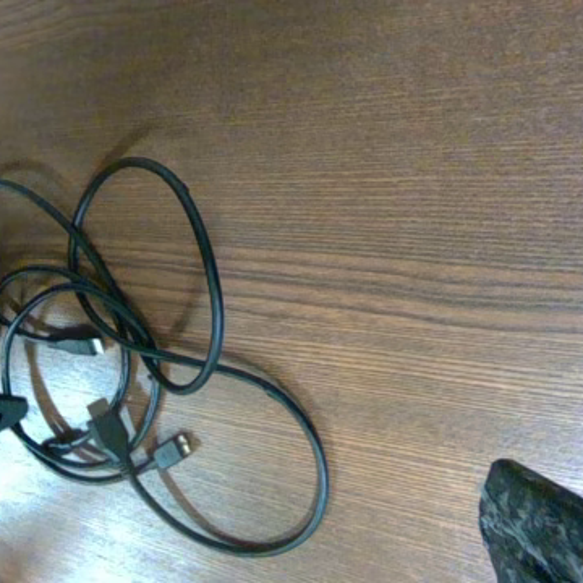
| required lateral move for the small plug seen at (172, 452) | left |
| gripper approach distance the small plug seen at (172, 452) (cm) | 18.5 |
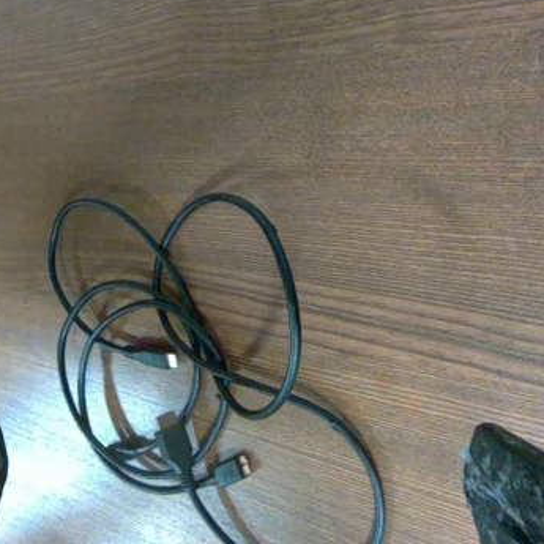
| gripper approach distance the small plug seen at (232, 470) (cm) | 17.4 |
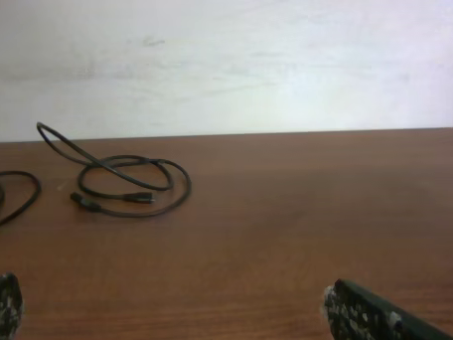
| gripper approach distance the small plug seen at (142, 198) (cm) | 31.3 |
